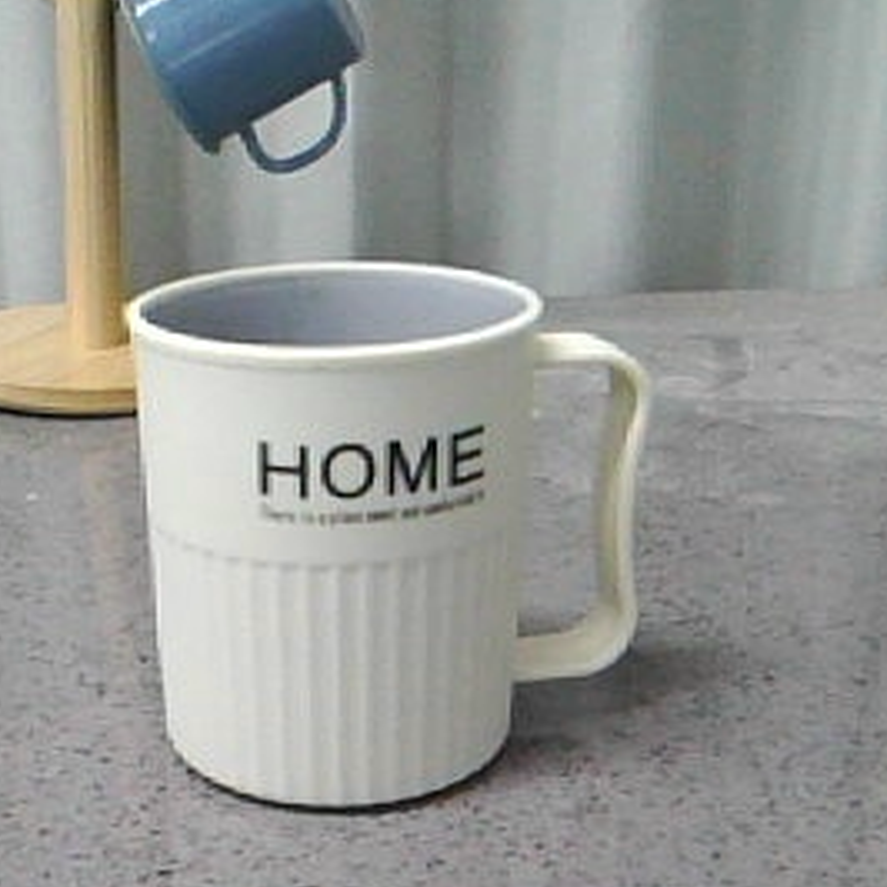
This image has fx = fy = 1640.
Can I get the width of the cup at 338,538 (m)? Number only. 0.105
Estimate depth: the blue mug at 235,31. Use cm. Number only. 56.9
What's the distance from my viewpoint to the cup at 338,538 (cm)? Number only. 30.6
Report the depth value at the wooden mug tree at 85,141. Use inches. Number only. 24.0
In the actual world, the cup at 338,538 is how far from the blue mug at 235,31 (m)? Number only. 0.323
